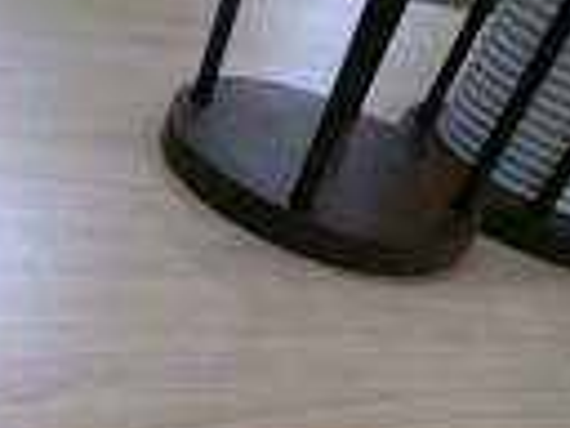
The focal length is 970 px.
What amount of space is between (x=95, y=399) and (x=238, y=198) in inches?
4.05

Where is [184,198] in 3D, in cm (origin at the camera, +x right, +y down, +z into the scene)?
(-3.1, -0.4, 29.0)

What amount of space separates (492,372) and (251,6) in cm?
28.0

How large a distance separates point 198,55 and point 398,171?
114mm

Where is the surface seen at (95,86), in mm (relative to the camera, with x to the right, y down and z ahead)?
(-67, -44, 339)

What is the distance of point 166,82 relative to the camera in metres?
0.368

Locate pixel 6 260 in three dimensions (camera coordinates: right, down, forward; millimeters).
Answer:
(-67, 11, 227)

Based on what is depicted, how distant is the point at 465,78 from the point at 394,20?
112mm

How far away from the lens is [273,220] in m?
0.284

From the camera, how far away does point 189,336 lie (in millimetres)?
230

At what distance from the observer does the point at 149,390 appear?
20.6 cm

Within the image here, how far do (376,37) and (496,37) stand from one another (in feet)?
0.356

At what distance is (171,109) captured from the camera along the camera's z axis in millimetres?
321

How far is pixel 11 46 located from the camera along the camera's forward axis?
34.3 cm

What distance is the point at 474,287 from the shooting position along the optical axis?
310 millimetres

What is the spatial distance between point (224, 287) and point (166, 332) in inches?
1.22

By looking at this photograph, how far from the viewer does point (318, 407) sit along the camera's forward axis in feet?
0.737

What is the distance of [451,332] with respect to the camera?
280 mm
